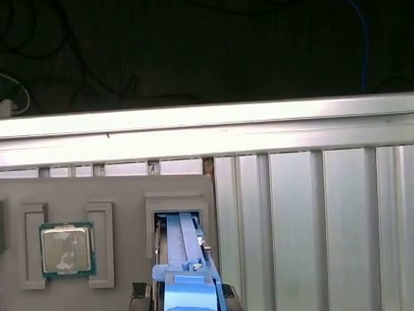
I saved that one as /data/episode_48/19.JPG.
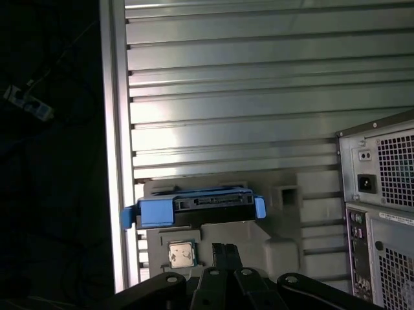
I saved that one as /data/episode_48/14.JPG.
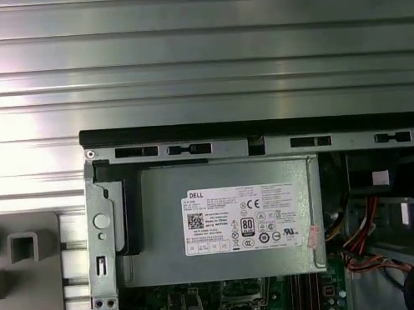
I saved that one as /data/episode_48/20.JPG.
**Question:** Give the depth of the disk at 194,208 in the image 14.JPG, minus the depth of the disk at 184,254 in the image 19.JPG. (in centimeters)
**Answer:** 4.5 centimetres

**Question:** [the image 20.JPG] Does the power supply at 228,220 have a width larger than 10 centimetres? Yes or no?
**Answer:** no

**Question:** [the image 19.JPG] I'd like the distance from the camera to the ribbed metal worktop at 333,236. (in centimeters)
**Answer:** approx. 28.1 centimetres

